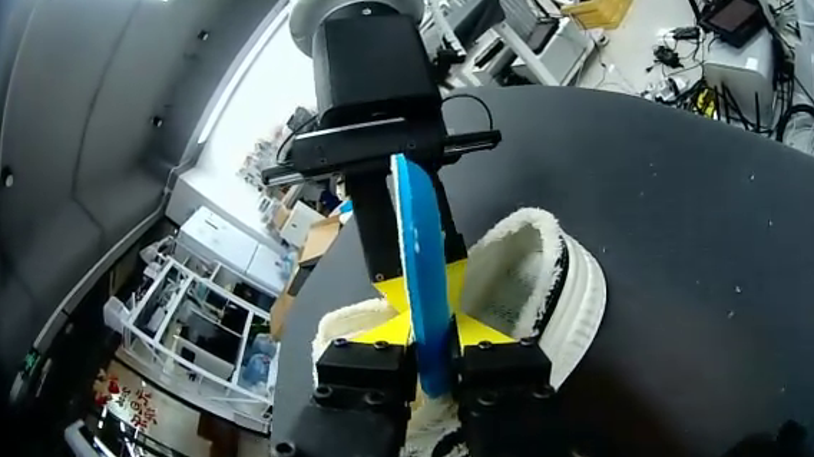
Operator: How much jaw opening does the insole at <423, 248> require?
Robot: 0.5 inches.
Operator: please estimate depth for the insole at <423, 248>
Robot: 3.7 inches.
